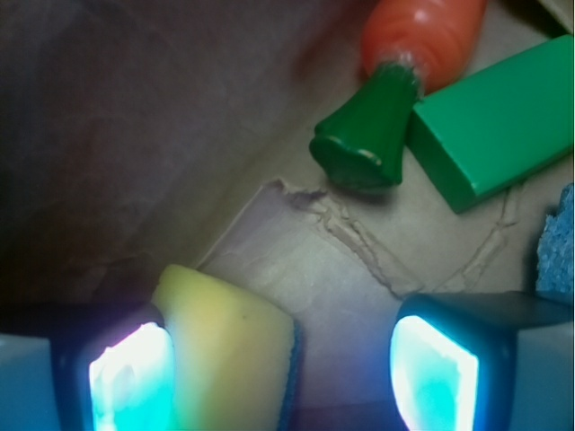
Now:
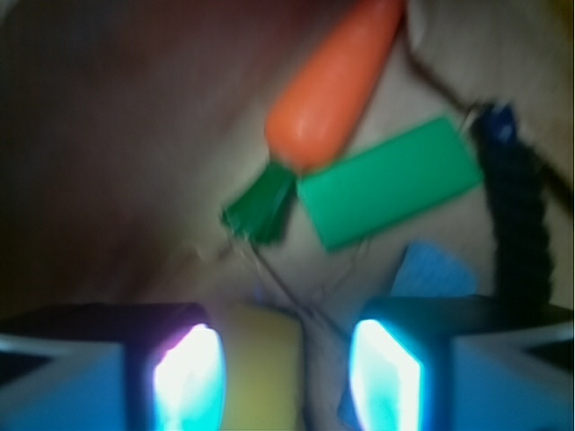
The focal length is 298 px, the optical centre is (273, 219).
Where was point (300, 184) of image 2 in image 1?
[421, 102]
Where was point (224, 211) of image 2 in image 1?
[319, 124]
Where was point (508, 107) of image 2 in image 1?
out of view
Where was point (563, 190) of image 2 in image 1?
out of view
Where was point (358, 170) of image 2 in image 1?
[496, 83]
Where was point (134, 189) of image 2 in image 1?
[179, 117]
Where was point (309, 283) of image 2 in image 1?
[438, 262]
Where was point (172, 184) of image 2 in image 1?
[230, 125]
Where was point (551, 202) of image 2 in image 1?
out of view
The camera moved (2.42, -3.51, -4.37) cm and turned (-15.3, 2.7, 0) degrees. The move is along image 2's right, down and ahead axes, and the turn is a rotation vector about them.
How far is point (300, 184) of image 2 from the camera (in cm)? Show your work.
In image 1: (421, 102)
Lens distortion: small
Without the rotation = (421, 102) rotated by (15.3, -2.7, 0) degrees = (426, 1)
Disparity in y = 1 - 184 = -183 px
Pixels from centre = 1 - 219 = -218 px
Depth = (focal length · move down - pixels from centre · move ahead) / disparity = (298 · (-3.51) - (-218) · (-4.37)) / (-183) = (-1045.98 - 952.66) / (-183) = -1998.64 / (-183) = 10.9 cm
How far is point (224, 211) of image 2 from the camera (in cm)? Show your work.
In image 1: (319, 124)
Lens distortion: small
Without the rotation = (319, 124) rotated by (15.3, -2.7, 0) degrees = (310, 27)
Disparity in y = 27 - 211 = -184 px
Pixels from centre = 27 - 219 = -192 px
Depth = (focal length · move down - pixels from centre · move ahead) / disparity = (298 · (-3.51) - (-192) · (-4.37)) / (-184) = (-1045.98 - 839.04) / (-184) = -1885.02 / (-184) = 10.2 cm
